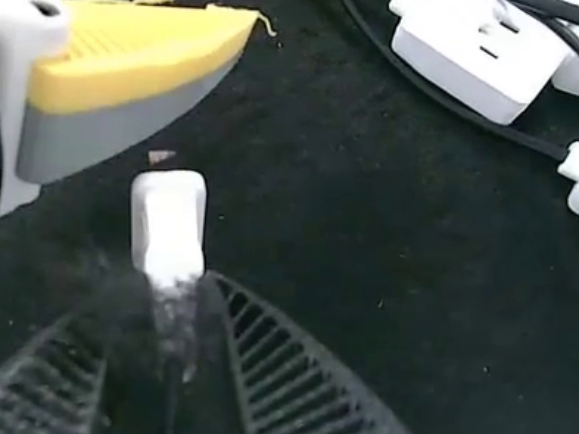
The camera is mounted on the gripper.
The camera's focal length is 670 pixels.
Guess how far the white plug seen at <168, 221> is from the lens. It's 13.0 centimeters away.
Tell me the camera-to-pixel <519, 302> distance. Close to 21.8 centimeters.
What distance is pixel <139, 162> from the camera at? Its depth is about 21.4 centimeters.
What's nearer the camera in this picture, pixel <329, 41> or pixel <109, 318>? I'd say pixel <109, 318>.
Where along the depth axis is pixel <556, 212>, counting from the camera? I'd say 22.7 centimeters.
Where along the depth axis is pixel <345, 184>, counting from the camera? Its depth is about 22.1 centimeters.
